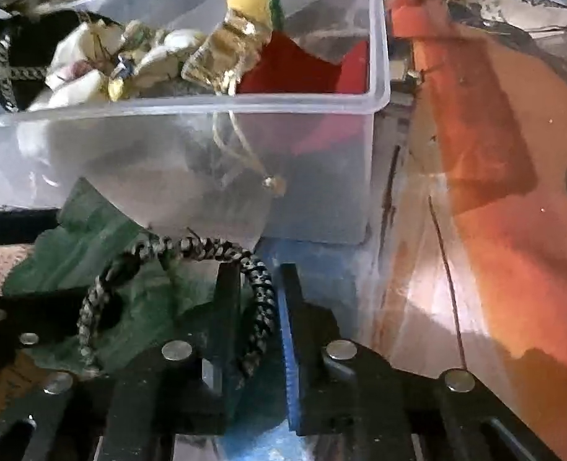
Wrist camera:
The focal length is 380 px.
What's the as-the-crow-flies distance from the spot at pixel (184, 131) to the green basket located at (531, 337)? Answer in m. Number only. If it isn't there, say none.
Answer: none
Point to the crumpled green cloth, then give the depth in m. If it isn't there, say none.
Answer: (90, 245), 0.137 m
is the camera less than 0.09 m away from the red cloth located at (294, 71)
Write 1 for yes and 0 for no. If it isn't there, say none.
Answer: 0
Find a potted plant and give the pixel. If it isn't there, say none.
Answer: none
